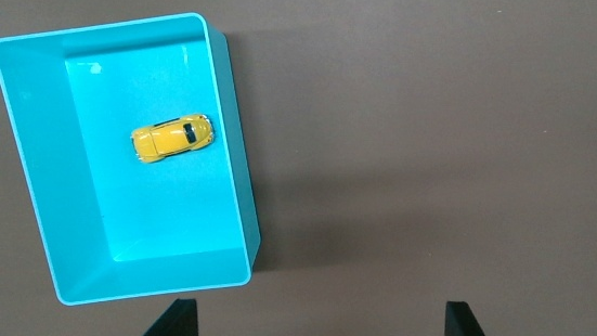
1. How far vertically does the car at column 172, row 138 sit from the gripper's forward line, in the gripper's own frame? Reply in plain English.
Jog 44 mm up.
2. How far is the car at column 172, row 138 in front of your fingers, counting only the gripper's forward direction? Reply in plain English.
Approx. 376 mm.
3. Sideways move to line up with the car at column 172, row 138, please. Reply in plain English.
Estimate: 217 mm left.
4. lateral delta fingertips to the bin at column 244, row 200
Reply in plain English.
Just about 124 mm left.
